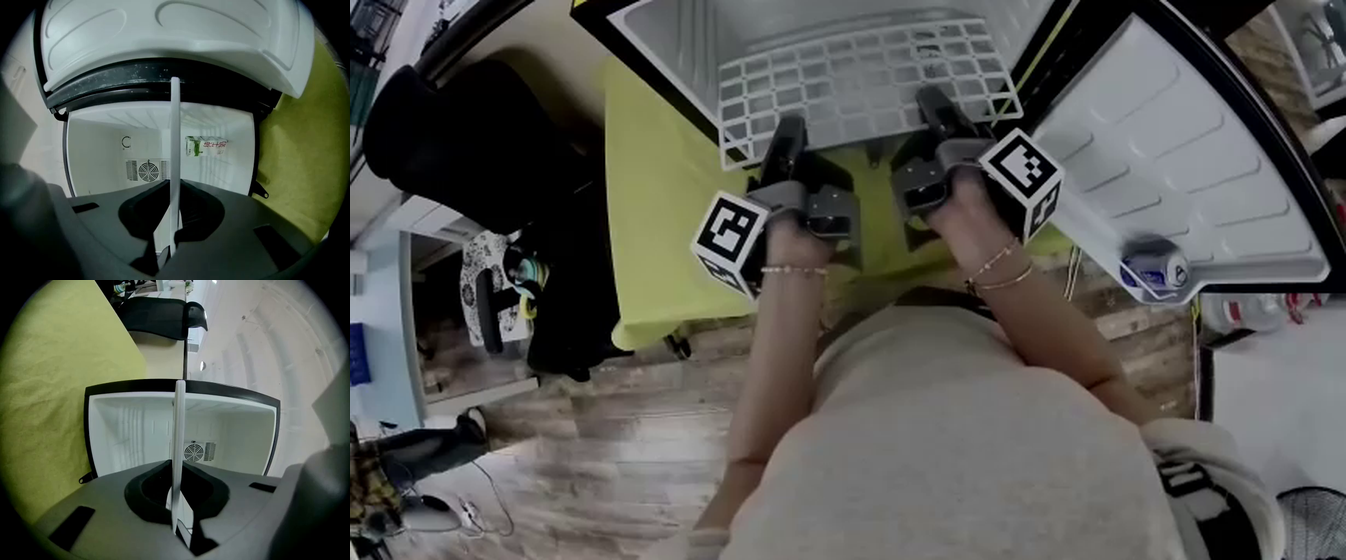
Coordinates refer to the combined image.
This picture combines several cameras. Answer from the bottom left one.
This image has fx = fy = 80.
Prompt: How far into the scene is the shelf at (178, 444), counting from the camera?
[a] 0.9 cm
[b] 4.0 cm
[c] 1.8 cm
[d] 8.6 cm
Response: d

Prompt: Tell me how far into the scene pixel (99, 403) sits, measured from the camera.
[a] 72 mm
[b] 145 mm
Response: b

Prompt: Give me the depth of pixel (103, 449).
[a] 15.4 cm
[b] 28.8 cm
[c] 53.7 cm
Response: a

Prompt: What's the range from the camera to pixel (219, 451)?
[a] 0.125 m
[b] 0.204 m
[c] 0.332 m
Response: c

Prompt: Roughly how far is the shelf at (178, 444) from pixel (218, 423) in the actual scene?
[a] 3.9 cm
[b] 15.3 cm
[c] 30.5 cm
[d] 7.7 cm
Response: c

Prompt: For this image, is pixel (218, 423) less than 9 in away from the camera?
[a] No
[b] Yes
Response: a

